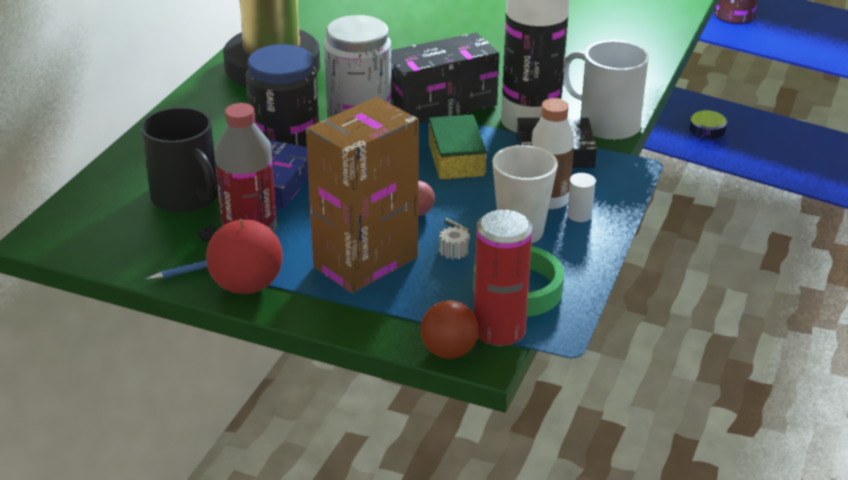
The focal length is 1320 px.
The straight-line distance between the jar near <283, 92> and the box near <363, 192> is 28 centimeters.
The mug near <181, 161> lies at a distance from the surface at <178, 184> of about 3 centimeters.
The depth of the jar near <283, 92> is 155 centimeters.
